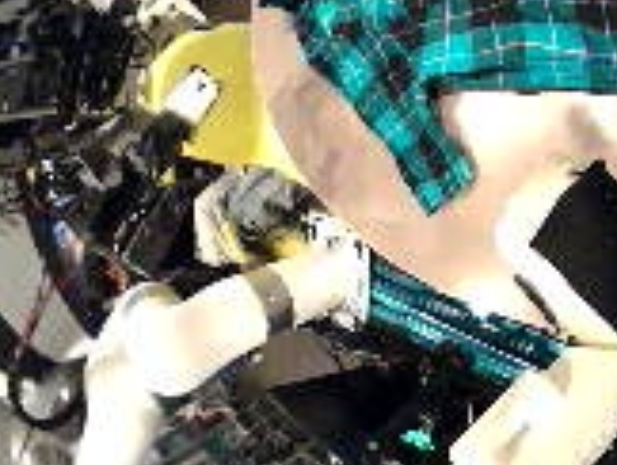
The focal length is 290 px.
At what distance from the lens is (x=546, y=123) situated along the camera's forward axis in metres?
0.16

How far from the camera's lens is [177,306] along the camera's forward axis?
329 millimetres

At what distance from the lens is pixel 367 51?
0.27 metres

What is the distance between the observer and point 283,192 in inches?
59.67

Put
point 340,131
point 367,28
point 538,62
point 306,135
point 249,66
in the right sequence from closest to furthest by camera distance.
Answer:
1. point 538,62
2. point 367,28
3. point 340,131
4. point 306,135
5. point 249,66

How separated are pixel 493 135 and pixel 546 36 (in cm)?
8.8

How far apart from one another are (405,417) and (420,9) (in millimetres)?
404

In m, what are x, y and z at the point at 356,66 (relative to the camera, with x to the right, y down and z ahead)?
(0.038, -0.172, 0.280)

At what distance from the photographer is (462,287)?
24.2 centimetres

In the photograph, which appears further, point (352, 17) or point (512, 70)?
point (352, 17)

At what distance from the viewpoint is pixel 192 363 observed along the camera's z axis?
29.7 cm

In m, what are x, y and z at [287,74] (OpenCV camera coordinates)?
(-0.040, -0.219, 0.391)

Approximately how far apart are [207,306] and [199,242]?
4.372ft

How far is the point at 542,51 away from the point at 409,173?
154 millimetres

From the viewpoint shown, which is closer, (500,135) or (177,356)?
(500,135)

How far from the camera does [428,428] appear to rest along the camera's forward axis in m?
0.24

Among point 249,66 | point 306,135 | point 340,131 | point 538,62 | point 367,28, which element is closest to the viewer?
point 538,62

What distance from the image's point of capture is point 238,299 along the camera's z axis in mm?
350

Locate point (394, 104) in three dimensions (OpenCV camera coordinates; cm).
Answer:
(7.3, -12.2, 25.5)

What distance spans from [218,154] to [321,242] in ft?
2.27

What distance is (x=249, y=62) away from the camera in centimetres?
94.1

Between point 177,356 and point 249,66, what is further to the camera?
point 249,66

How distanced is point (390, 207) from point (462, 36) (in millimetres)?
176
